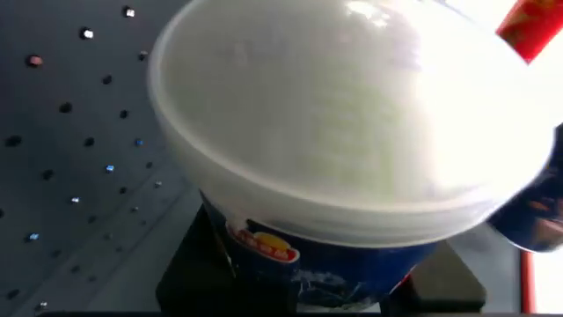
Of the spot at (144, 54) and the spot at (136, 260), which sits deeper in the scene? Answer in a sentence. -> The spot at (136, 260) is further.
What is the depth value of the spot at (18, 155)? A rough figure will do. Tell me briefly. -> 13 cm, roughly.
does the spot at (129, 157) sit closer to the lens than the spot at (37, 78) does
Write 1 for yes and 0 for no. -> 0
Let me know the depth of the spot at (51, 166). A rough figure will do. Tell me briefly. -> Maybe 15 cm.
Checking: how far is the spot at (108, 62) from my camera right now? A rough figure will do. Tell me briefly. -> Estimated at 16 cm.
